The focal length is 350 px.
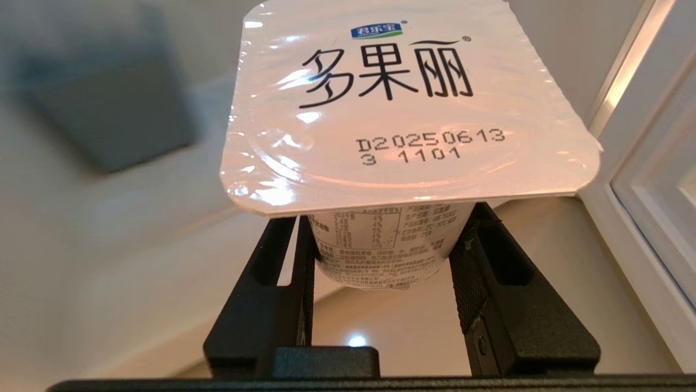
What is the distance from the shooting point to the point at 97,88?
9.17 inches

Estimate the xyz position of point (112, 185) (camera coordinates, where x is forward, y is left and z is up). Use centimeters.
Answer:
(26.7, 17.8, 0.9)

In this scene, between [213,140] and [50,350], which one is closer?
[50,350]

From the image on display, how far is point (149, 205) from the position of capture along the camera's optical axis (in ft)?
0.820

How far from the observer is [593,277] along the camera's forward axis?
23.4 centimetres

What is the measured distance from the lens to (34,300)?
0.695ft

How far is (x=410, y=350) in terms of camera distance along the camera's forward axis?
0.216 m

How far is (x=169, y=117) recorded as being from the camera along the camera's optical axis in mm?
259

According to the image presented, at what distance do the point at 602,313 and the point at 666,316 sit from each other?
0.035 meters

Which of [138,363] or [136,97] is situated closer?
[138,363]

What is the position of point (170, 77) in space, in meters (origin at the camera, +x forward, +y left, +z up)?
(0.243, 0.122, 0.082)

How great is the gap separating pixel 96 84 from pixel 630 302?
0.371 meters

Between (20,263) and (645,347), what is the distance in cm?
37.6

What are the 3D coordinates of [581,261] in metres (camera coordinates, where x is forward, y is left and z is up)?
(0.242, -0.159, -0.043)

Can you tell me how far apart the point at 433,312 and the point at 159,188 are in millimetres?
211

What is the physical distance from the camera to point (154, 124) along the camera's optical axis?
0.259 meters

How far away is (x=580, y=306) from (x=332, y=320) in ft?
0.518

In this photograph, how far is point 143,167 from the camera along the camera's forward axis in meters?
0.274

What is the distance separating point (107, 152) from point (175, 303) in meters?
0.134

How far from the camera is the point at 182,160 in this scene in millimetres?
272

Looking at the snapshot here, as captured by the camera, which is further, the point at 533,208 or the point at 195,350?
the point at 533,208
